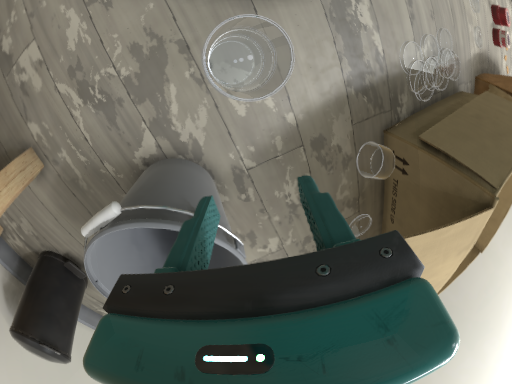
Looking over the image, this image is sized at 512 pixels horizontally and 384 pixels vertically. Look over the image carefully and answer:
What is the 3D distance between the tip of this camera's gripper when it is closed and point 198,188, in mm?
227

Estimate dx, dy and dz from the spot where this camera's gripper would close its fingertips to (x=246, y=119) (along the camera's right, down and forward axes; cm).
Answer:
(-2.1, -16.2, 28.2)

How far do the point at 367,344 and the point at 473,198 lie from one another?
487 mm

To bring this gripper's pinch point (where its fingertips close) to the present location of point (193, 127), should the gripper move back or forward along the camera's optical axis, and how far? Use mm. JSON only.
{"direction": "forward", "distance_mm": 266}

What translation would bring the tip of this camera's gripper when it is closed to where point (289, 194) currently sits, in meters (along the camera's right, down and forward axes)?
(0.093, 0.003, 0.424)

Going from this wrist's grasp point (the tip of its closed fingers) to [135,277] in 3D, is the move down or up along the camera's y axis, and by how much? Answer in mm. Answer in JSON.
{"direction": "down", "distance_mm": 30}

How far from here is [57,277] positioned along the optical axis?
0.447 meters

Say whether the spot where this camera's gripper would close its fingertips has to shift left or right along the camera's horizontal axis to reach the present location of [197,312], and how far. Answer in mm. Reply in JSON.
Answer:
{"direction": "left", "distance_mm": 17}

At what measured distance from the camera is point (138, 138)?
399 mm

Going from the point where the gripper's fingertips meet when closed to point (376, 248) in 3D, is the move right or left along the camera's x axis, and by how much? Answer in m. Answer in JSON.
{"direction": "right", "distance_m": 0.037}

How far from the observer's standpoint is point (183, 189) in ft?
1.060

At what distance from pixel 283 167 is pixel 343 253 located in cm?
47.3

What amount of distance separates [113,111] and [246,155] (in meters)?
0.323

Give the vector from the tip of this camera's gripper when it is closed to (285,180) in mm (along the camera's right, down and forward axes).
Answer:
(77, -35, 394)

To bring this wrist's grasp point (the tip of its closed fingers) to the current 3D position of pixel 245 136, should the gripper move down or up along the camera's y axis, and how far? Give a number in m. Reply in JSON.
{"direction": "up", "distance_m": 0.129}

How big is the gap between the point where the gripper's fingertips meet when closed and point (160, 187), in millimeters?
218

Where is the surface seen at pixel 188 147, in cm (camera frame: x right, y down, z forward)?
(-15.0, -9.9, 44.0)

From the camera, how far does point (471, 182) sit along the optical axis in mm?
261

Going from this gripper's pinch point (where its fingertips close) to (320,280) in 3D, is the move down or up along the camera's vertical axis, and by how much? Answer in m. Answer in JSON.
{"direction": "down", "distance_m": 0.020}

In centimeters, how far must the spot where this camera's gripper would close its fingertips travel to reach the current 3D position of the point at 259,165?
36.0
